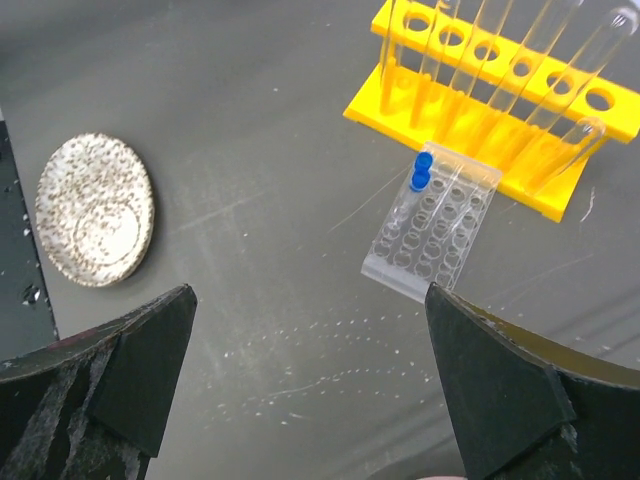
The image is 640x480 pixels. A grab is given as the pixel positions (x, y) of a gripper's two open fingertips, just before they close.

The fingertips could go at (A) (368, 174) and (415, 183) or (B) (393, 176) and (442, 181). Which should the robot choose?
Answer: B

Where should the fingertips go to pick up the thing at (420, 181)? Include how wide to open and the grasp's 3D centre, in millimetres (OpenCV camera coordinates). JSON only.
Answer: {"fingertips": [[396, 181], [438, 189]], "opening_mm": 35, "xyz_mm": [80, -47, 320]}

